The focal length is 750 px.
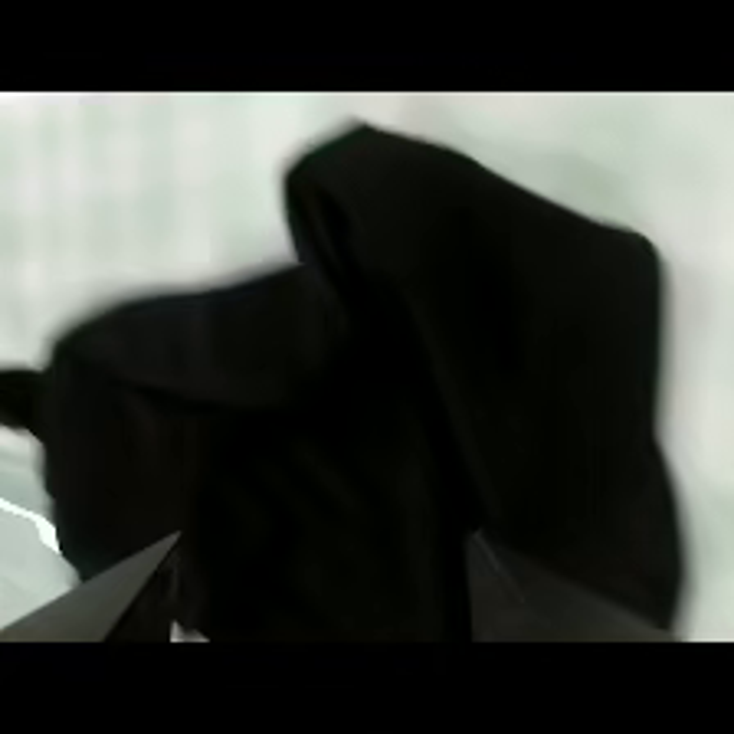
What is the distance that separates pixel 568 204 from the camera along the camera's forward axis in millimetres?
309

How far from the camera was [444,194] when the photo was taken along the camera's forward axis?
30.7cm

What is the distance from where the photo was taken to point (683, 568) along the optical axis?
0.299 meters

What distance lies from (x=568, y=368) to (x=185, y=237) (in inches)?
10.79

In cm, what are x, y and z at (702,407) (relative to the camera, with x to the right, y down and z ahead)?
(14.7, 0.0, 28.8)

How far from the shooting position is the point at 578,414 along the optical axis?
0.293 metres

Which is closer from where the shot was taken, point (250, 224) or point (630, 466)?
point (630, 466)

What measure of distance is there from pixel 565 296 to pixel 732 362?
64 mm

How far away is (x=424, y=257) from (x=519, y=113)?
0.246 ft

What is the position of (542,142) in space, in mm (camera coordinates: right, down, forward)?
(92, -109, 309)

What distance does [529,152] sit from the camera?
31.4cm

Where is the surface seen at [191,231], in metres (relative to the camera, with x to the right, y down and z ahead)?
(-0.080, -0.111, 0.471)

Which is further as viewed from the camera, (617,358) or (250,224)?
(250,224)

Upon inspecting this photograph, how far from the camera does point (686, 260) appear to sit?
28.2 cm

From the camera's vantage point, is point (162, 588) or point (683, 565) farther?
point (683, 565)

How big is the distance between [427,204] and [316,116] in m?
0.115

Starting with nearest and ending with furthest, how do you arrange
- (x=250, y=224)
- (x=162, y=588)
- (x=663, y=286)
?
(x=162, y=588) < (x=663, y=286) < (x=250, y=224)

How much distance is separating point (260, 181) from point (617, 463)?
0.248 m

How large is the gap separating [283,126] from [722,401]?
0.257m

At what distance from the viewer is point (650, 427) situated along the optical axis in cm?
29.3

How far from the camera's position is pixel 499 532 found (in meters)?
0.301

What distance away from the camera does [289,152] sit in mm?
403

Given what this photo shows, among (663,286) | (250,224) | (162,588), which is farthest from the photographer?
(250,224)
